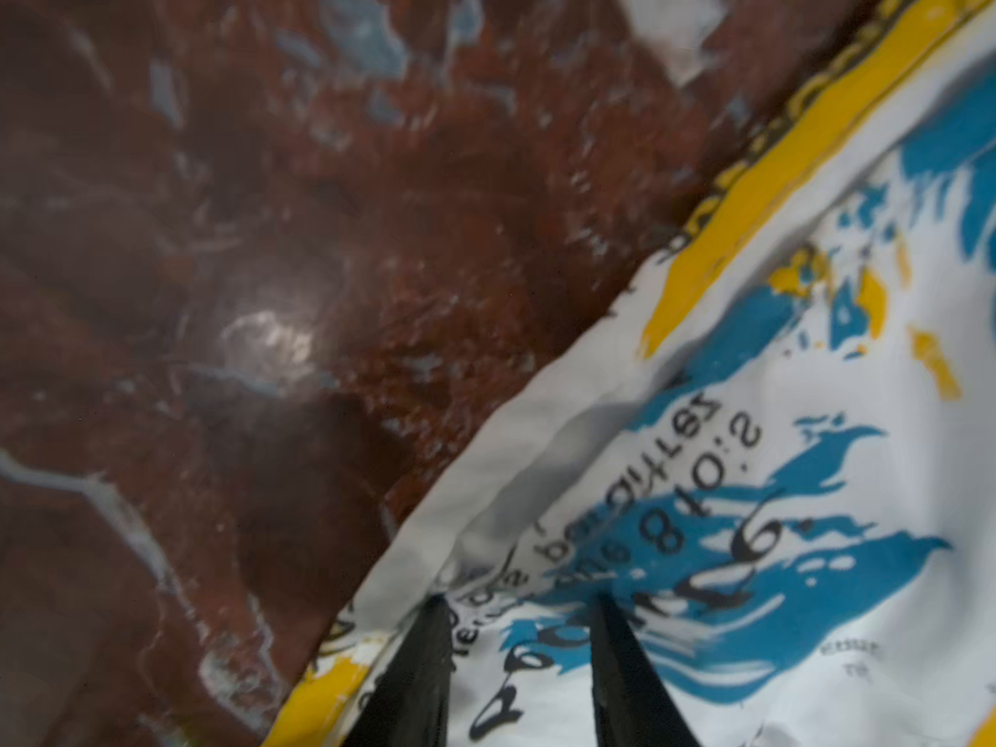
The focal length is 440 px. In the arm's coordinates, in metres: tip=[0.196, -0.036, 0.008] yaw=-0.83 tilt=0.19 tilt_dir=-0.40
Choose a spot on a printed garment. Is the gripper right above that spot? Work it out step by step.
Printed garment: at (845, 503)
Spot straight below the gripper: (520, 626)
Error right in the image ≈ 0.062 m
Error up in the image ≈ 0.029 m
Image right, in the arm's axes = (cos(yaw), sin(yaw)) = (cos(-0.83), sin(-0.83)) = (0.675, -0.738)
Image up, in the arm's axes = (-sin(yaw), cos(yaw)) = (0.738, 0.675)
Move = error right × image right + error up × image up = 0.062 × (0.675, -0.738) + 0.029 × (0.738, 0.675) = (0.063, -0.026) m
New position = tip + move = (0.196, -0.036) + (0.063, -0.026) = (0.259, -0.062) m
Distance to move = √(0.063² + (-0.026)²) = 0.068 m
Lined up (within 0.02 m)? 0.068 ≥ 0.02, so no
